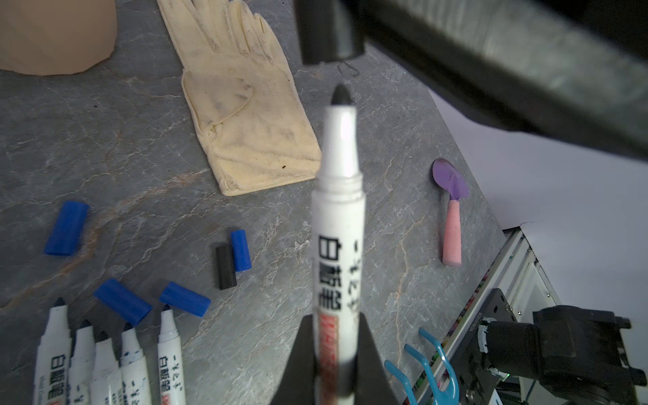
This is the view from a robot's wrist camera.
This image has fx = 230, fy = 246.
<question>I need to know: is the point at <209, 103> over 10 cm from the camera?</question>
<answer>Yes.</answer>
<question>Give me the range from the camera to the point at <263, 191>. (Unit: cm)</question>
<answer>24.4 cm.</answer>
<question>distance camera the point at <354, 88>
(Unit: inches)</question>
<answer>15.1 in.</answer>
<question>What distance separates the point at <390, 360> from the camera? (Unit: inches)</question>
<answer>10.2 in.</answer>
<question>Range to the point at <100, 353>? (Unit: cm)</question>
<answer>14.2 cm.</answer>
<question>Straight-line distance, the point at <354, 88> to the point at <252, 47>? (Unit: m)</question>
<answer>0.171 m.</answer>
